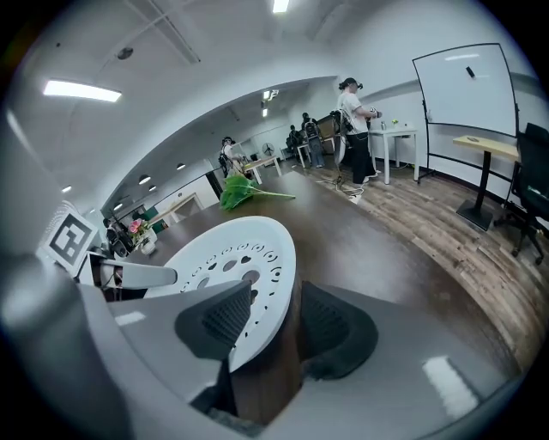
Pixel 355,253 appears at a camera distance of 0.14 m.
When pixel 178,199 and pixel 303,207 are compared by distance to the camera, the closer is pixel 303,207.
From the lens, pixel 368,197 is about 1.48 m away.
